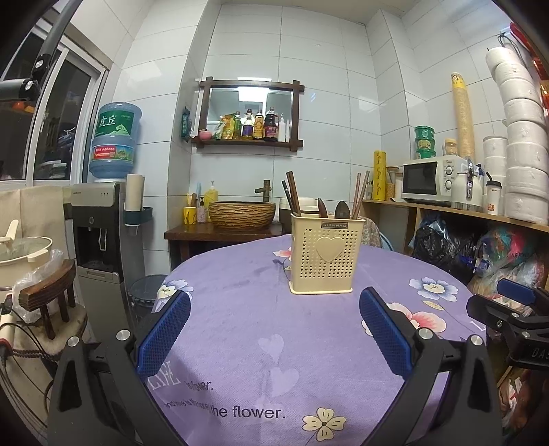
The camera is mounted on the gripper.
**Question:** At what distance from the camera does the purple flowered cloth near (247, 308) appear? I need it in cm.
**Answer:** 33.9

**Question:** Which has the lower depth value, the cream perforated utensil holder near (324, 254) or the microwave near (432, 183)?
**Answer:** cream perforated utensil holder

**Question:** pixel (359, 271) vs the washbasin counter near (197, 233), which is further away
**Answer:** washbasin counter near (197, 233)

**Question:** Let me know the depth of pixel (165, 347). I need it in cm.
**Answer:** 7.6

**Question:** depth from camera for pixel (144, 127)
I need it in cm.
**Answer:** 90.2

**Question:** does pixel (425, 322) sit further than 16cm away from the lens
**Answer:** yes

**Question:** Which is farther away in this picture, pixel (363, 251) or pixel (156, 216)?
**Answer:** pixel (156, 216)

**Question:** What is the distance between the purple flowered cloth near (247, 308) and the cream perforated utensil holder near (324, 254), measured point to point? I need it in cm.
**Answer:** 17.4

